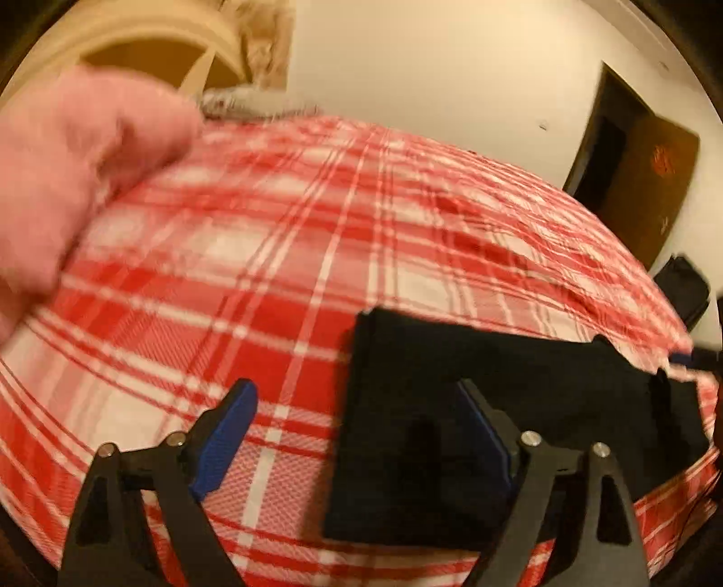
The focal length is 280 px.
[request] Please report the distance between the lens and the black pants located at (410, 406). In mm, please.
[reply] Approx. 133 millimetres.
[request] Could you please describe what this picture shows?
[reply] A gripper is held over a bed with a red and white plaid cover, where a dark piece of clothing or cloth lies near a pink bundle, with a doorway in the background.
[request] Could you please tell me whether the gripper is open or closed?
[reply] It is open.
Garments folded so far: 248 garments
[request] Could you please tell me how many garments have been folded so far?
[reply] 248 garments
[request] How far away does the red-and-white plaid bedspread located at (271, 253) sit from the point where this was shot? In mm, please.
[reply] Approx. 216 millimetres.
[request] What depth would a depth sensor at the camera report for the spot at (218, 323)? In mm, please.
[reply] Approx. 158 millimetres.
